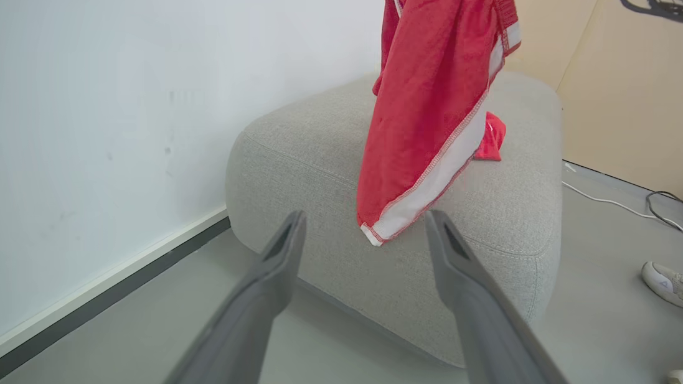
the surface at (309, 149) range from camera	18.9 in.
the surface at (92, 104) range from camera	17.7 in.
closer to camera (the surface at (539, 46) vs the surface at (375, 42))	The surface at (375, 42).
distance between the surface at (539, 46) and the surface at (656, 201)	32.4 in.
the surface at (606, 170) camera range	48.5 in.
